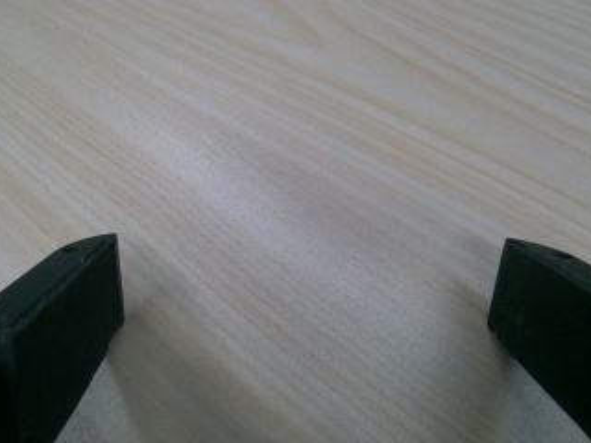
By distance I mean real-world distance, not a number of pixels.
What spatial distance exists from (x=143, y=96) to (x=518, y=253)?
116 mm

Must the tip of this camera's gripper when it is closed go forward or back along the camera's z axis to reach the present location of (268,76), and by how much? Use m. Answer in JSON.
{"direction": "forward", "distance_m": 0.025}

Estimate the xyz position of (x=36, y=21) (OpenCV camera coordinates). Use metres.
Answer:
(-0.099, -0.076, 0.145)

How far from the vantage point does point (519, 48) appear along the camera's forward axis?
151 millimetres

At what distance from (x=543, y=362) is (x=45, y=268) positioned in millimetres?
89

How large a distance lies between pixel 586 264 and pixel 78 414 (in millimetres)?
108

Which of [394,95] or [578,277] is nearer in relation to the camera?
[578,277]

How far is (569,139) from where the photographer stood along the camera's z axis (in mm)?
132

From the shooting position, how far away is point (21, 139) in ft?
0.390

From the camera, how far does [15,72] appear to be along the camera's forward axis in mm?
132

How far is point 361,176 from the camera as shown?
12.1cm

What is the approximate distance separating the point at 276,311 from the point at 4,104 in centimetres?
11.3

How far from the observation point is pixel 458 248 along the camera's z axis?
0.112m

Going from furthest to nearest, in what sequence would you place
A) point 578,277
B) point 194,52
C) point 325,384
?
1. point 194,52
2. point 325,384
3. point 578,277

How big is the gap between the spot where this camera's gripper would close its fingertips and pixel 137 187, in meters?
0.049

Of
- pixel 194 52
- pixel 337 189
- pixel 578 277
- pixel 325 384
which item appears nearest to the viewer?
pixel 578 277

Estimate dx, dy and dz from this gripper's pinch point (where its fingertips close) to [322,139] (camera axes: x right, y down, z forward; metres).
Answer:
(0.008, -0.032, 0.013)

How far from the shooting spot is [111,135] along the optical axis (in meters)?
0.122

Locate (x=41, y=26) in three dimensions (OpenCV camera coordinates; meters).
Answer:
(-0.096, -0.073, 0.143)

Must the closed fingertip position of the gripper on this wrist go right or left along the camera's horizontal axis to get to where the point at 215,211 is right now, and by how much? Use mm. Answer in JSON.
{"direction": "left", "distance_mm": 23}

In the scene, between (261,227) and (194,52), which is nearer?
(261,227)

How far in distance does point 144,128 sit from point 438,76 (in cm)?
10.1

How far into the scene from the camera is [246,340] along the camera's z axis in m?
0.097

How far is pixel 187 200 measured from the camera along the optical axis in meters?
0.113

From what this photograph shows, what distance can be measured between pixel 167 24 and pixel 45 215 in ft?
0.279

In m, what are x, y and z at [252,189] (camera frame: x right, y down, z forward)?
(-0.013, -0.009, 0.116)

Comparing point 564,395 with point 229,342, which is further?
point 229,342
